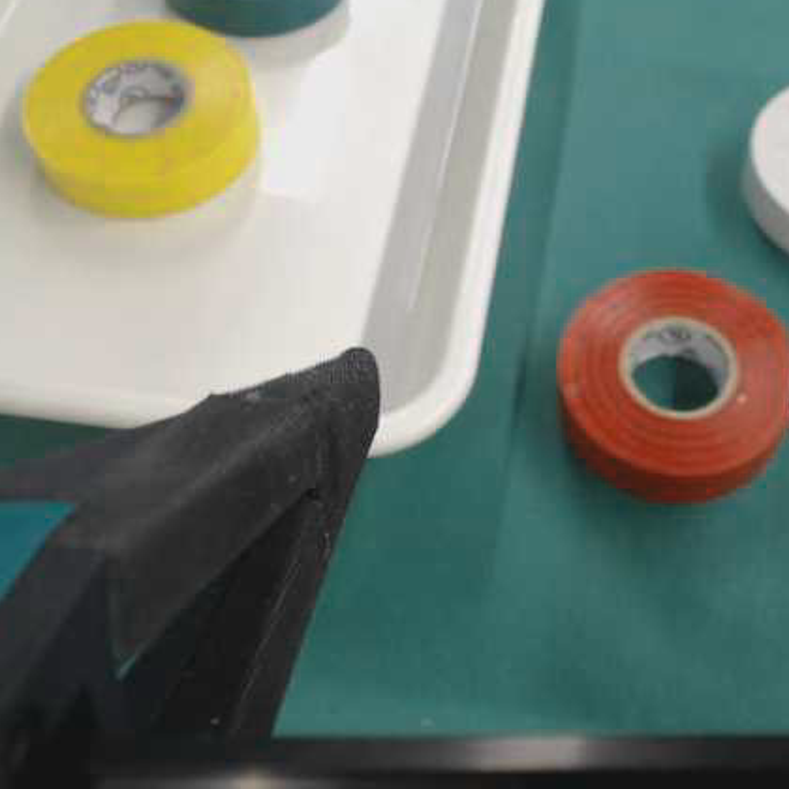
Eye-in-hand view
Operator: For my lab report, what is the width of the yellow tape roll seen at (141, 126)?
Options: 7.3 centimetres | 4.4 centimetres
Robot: 7.3 centimetres
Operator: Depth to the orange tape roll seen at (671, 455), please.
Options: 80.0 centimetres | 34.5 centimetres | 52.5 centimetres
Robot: 34.5 centimetres
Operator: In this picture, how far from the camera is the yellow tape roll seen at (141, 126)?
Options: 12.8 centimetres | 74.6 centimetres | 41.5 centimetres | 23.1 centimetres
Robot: 41.5 centimetres
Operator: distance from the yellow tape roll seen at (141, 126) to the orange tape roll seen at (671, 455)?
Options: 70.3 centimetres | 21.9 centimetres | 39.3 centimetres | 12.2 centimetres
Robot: 21.9 centimetres
